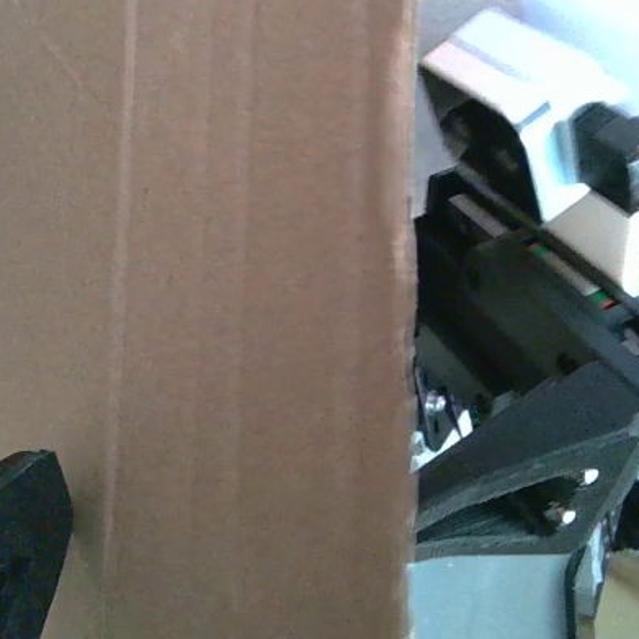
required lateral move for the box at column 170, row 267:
left
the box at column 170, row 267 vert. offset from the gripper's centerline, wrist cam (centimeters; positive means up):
3
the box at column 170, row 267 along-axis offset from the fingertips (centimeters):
1
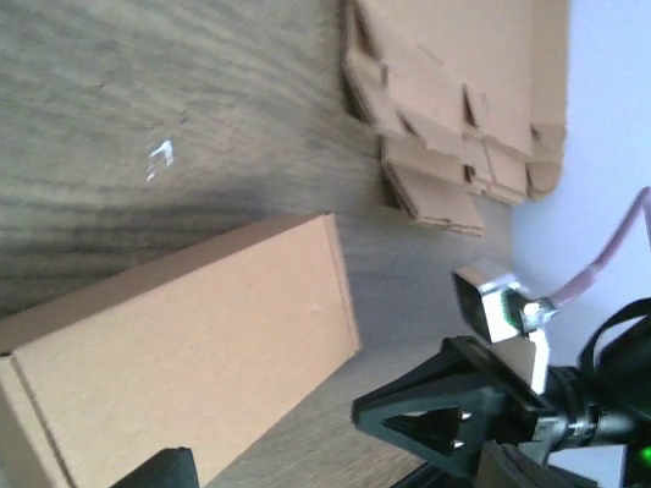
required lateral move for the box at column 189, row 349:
left
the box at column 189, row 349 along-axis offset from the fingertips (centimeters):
10
